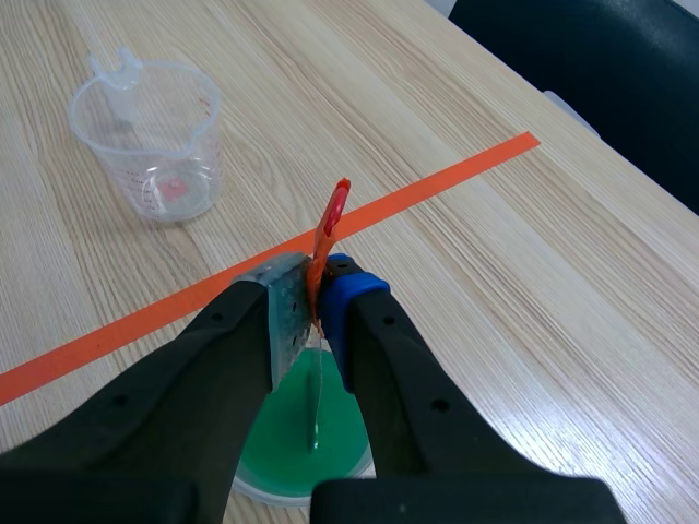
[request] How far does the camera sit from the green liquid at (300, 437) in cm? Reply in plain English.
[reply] From the viewpoint of this photo, the green liquid at (300, 437) is 24.2 cm away.
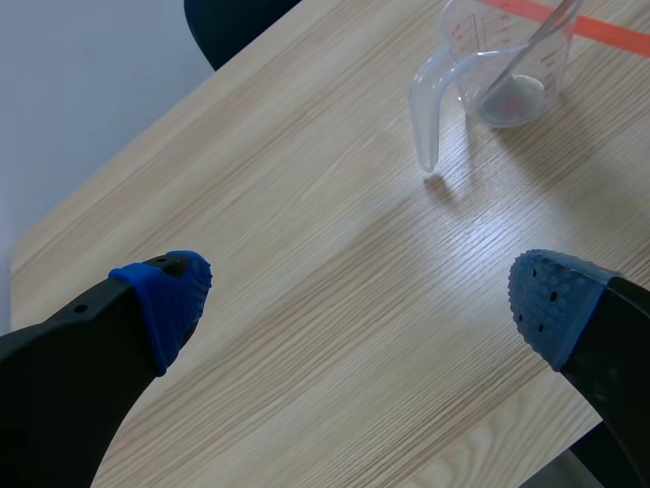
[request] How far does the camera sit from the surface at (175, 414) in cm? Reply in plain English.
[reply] From the viewpoint of this photo, the surface at (175, 414) is 32.2 cm away.
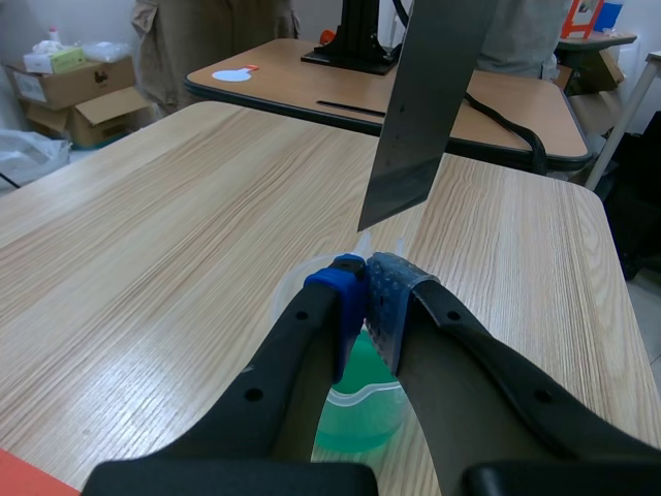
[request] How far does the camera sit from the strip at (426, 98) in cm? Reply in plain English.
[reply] From the viewpoint of this photo, the strip at (426, 98) is 19.3 cm away.
